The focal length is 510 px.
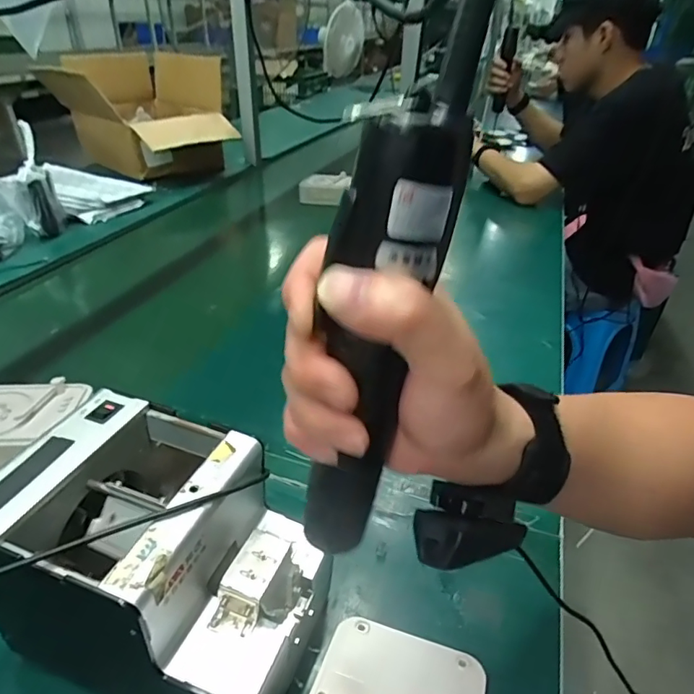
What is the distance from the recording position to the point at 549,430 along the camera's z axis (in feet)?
0.809

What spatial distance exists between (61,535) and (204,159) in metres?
1.252

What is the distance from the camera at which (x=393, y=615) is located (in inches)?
14.86

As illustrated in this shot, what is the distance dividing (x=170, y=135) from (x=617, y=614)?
5.091ft

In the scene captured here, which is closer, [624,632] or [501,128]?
[624,632]

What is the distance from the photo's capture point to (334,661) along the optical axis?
0.969 feet

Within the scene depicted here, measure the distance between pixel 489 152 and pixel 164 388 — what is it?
3.311 ft

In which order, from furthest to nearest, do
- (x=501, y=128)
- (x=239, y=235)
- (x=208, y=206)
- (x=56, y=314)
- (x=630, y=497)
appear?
1. (x=501, y=128)
2. (x=208, y=206)
3. (x=239, y=235)
4. (x=56, y=314)
5. (x=630, y=497)

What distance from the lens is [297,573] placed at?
306 mm

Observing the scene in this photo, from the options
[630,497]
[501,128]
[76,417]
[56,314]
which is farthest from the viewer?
[501,128]

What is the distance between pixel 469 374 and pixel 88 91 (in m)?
1.343

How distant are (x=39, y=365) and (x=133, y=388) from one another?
120 mm

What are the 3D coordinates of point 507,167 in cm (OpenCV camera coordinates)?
(38.4, -41.8, 128.5)

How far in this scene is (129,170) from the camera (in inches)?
55.19

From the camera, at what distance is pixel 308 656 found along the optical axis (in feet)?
1.120

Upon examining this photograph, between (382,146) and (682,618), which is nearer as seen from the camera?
(382,146)

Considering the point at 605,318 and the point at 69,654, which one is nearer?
the point at 69,654

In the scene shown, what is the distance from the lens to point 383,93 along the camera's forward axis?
2649 mm

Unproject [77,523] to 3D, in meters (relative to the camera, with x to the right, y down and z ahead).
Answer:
(-0.163, 0.108, 0.300)

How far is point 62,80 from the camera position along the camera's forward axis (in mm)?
1277

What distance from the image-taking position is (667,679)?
104.9 cm

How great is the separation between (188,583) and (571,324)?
1400 mm

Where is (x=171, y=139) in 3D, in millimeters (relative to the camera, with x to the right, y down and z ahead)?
(-423, -489, 1304)
